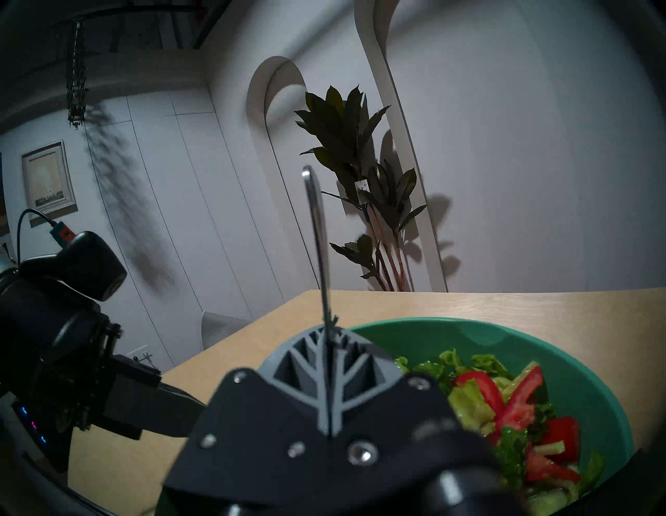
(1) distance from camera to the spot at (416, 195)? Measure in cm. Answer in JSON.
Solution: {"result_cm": 147.2}
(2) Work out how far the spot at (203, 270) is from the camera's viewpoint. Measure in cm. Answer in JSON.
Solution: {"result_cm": 220.9}
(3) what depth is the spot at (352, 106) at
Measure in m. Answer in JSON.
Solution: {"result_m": 1.161}
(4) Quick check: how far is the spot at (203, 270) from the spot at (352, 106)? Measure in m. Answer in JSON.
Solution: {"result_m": 1.828}
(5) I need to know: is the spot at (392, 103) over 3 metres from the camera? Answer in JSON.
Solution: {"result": false}
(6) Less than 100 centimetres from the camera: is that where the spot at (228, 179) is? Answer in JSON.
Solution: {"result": false}
